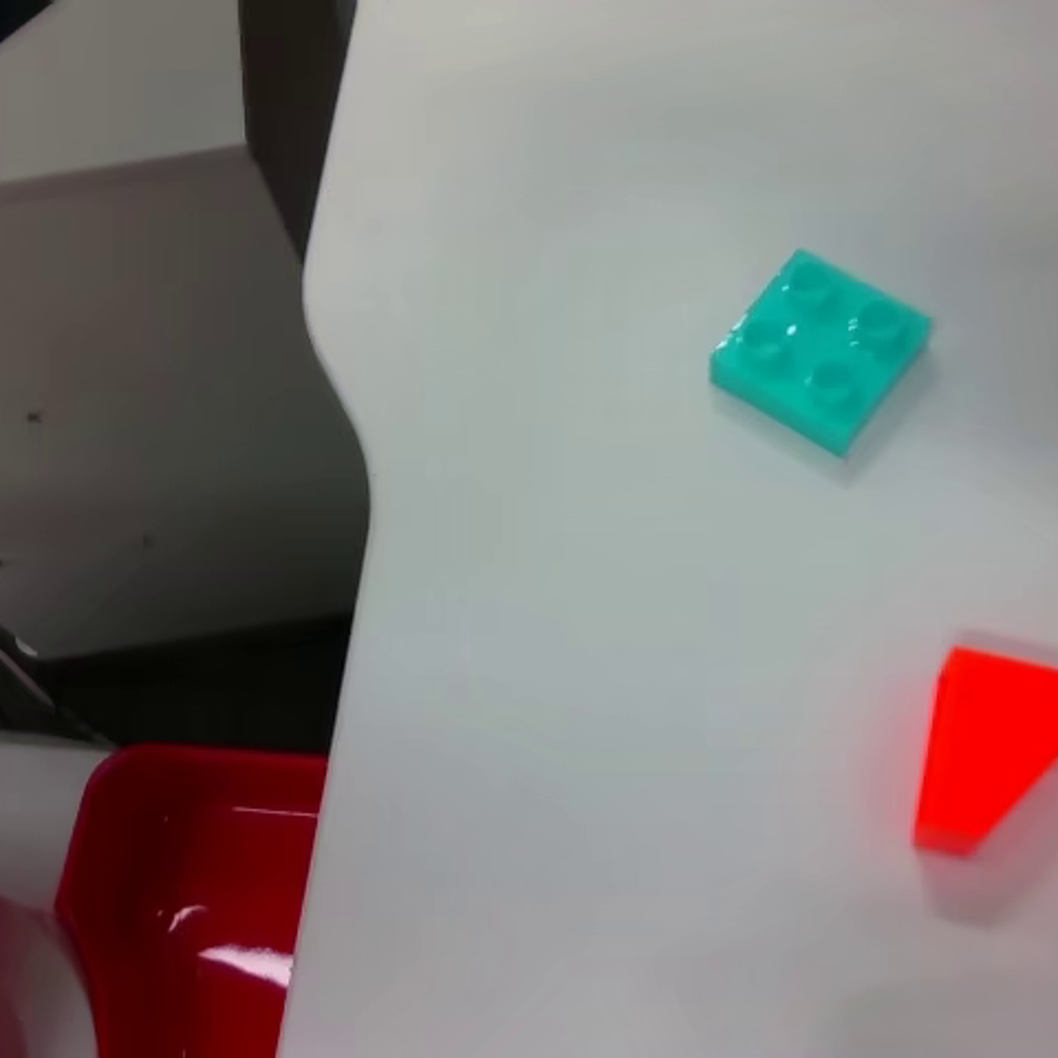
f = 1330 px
[request] Which is nearer to the camera, would you say: the red container or the teal block @ 821,347?
[reply] teal block
[request] Please tell me how long the red block @ 992,750 is. [millimeters] Digits only.
[reply] 30
